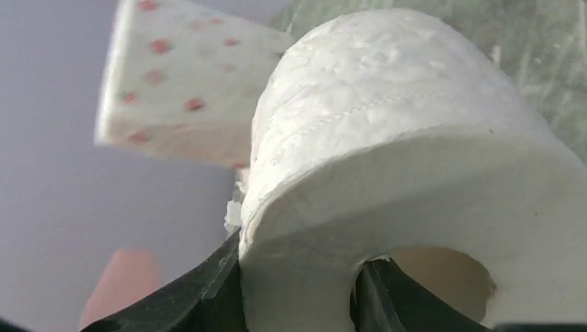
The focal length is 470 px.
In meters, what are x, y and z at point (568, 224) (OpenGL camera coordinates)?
(0.065, -0.014, -0.106)

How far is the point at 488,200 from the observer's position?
0.103 metres

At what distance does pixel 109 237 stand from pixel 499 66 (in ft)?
2.043

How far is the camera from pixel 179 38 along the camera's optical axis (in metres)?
0.294

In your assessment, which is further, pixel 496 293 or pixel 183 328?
pixel 496 293

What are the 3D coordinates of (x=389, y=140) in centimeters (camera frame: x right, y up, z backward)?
(2.0, 0.5, -9.5)

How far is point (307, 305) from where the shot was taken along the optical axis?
12.0cm

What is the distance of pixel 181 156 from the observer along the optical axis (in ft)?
1.076

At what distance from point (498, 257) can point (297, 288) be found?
0.050m

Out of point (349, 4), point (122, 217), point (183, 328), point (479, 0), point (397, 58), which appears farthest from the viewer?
point (122, 217)

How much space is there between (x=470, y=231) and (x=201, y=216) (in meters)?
0.711

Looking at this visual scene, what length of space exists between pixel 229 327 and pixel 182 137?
0.219m

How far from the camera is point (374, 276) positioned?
102mm

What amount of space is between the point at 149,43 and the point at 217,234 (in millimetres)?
549

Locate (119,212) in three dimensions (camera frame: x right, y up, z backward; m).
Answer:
(-0.266, -0.072, -0.736)

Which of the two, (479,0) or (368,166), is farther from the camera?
(479,0)

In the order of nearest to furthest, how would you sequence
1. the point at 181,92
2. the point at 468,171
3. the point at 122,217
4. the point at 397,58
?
the point at 468,171 < the point at 397,58 < the point at 181,92 < the point at 122,217

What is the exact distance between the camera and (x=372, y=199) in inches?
4.06

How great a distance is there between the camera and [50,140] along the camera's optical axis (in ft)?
2.299

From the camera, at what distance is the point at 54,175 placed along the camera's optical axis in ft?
2.302

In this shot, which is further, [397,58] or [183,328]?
[397,58]

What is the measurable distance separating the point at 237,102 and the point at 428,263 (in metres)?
0.209

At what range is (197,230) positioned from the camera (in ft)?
2.572
